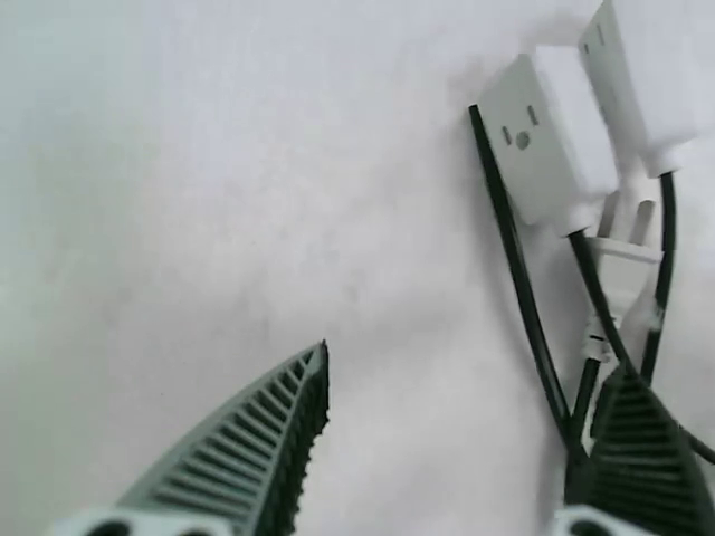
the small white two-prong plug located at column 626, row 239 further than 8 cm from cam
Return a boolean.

True

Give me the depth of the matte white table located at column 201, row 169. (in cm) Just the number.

16.5

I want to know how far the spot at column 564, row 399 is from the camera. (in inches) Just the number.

5.9

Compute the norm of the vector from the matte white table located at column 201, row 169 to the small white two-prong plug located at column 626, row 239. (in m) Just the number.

0.133

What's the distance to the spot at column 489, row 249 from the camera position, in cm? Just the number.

15.6

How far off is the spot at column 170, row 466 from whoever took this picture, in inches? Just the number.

3.5

